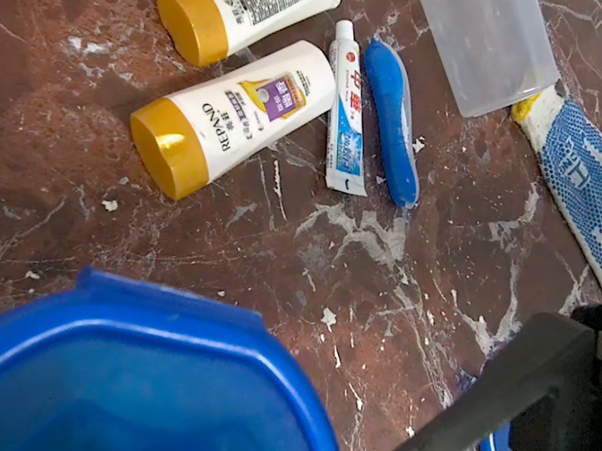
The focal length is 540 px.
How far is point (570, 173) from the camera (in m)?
0.487
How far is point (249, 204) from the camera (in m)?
0.287
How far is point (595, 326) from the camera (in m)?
0.180
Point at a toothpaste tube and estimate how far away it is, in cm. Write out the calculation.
Location: (346, 108)
Opposite edges: (345, 20), (345, 193)
Size in pixels = 193 − 20 = 173 px
Real size ≈ 10.7 cm
Depth = focal length × real size / size in pixels = 540 × 10.7 / 173 = 33.4 cm
